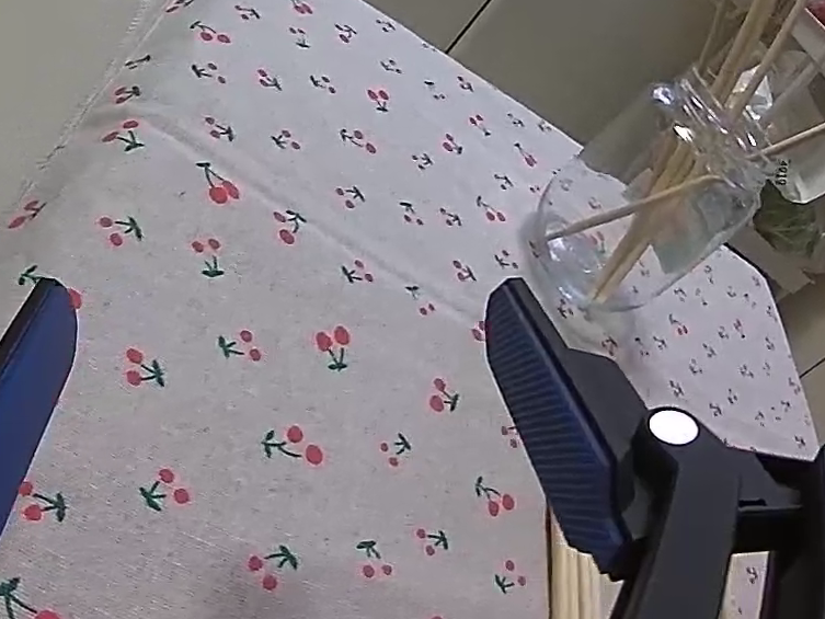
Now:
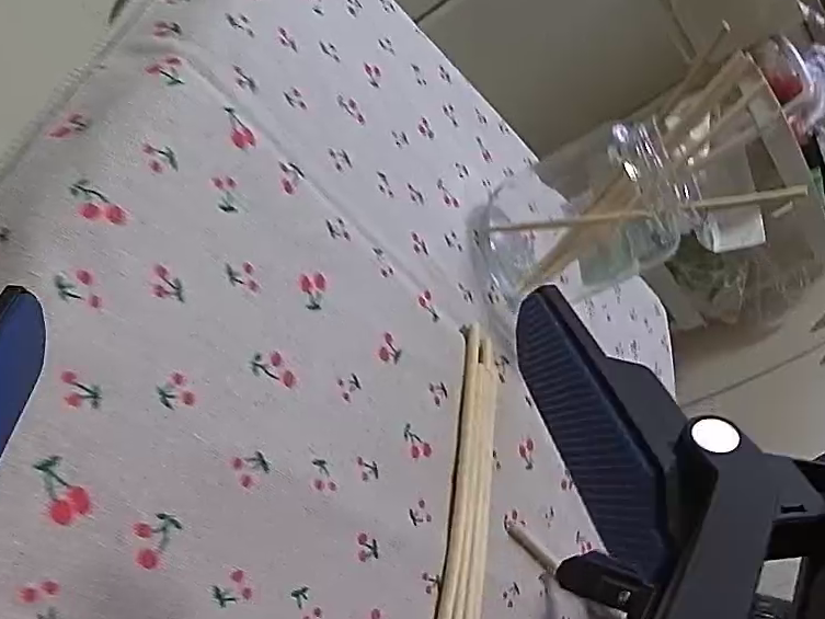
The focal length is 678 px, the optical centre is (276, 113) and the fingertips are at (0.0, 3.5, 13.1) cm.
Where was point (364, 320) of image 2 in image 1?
[405, 369]
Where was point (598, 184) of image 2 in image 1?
[654, 157]
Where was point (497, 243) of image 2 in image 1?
[559, 251]
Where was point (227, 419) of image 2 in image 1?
[236, 513]
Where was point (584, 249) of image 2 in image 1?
[657, 233]
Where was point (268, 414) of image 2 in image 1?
[292, 499]
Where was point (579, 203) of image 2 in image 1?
[639, 184]
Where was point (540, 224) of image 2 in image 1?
[603, 218]
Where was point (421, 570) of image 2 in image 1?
out of view
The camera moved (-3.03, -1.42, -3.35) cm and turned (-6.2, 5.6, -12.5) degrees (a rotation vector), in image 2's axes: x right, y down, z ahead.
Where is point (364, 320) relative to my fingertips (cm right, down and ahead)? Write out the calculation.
Match in image 1: (405, 369)
Lens distortion: large, but it has little effect on this depth
Without the rotation = (405, 369) rotated by (6.2, -5.6, 12.5) degrees = (287, 300)
Shift in x = 287 - 364 = -77 px
Pixels from centre = 287 - 276 = 11 px
Depth = (focal length * move right - pixels from centre * move ahead) / shift = (678 * (-3.03) - 11 * (-3.35)) / (-77) = (-2054.34 - (-36.85)) / (-77) = -2017.49 / (-77) = 26.2 cm
Right of the camera: about 3.5 cm
Down from the camera: about 8.3 cm
Offset = (right, down, depth) - fingertips = (3.5, 8.3, 26.2) - (0.0, 3.5, 13.1) = (3.5, 4.8, 13.1) cm
Between the fingers? no
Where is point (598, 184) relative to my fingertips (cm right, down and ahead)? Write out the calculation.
Match in image 1: (654, 157)
Lens distortion: too large to triangulate
Depth: about 32.3 cm
Right of the camera: about 16.8 cm
Down from the camera: about 3.7 cm
Offset = (right, down, depth) - fingertips = (16.8, 3.7, 32.3) - (0.0, 3.5, 13.1) = (16.8, 0.2, 19.2) cm
Between the fingers? no
